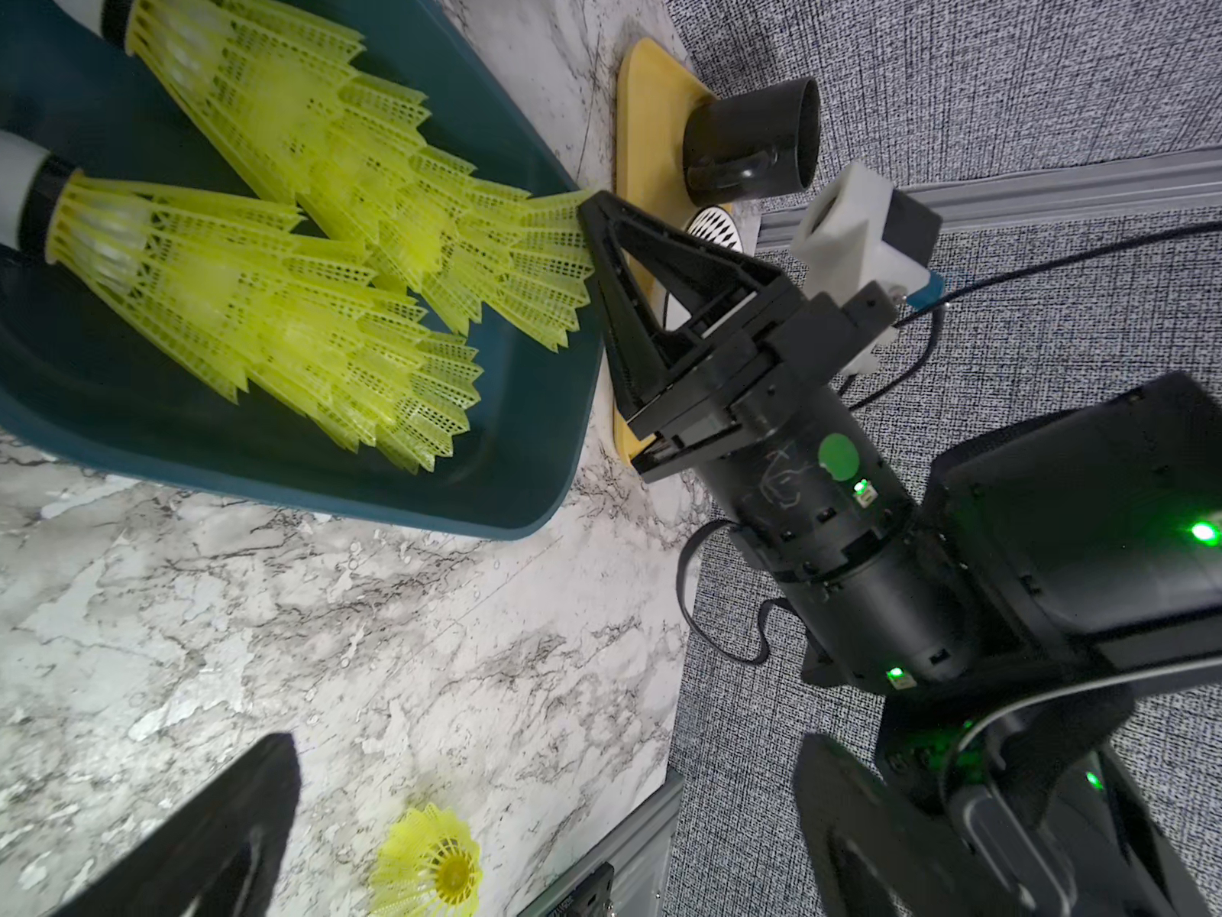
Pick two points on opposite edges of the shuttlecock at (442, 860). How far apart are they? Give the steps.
True span ≈ 6.4 cm
Opposite edges: (376, 860), (479, 860)
Span in the image = 479 - 376 = 103 px
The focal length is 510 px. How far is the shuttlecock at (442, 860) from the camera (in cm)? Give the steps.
Distance = focal length × true span / span in the image = 510 × 6.4 / 103 = 31.7 cm
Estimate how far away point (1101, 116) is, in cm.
47.0
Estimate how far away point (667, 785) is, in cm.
66.4
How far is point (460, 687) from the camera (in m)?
0.32
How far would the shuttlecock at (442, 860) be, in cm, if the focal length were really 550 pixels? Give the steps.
Distance = focal length × true span / span in the image = 550 × 6.4 / 103 = 34.2 cm
